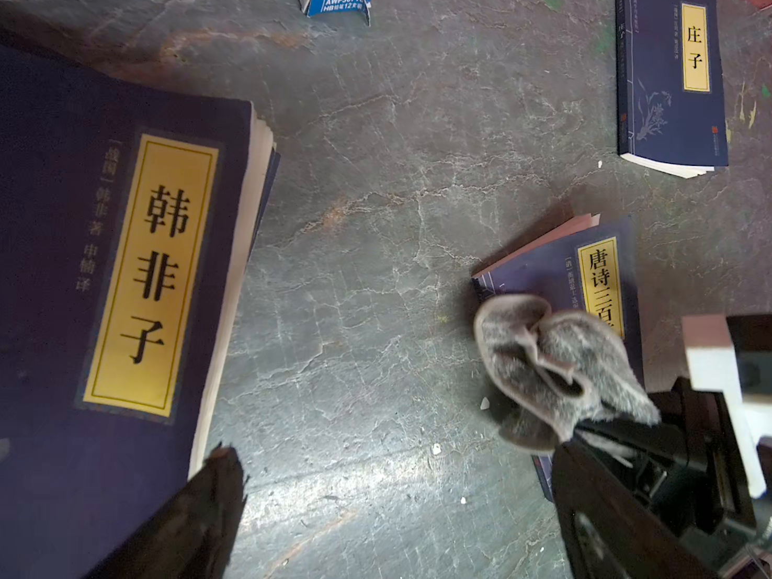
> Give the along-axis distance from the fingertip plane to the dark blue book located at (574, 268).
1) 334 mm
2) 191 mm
2
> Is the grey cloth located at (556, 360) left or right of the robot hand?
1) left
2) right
2
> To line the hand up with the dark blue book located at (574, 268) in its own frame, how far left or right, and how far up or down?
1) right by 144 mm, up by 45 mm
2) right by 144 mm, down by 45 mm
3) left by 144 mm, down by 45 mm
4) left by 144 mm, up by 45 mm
2
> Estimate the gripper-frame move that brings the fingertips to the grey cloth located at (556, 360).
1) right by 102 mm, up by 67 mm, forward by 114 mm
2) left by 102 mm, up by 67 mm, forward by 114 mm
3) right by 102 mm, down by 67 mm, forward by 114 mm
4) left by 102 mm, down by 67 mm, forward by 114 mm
3
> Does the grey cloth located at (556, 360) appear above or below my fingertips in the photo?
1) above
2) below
1
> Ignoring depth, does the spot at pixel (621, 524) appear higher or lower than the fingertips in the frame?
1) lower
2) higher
1
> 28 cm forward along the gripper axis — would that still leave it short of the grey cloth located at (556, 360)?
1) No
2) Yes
1
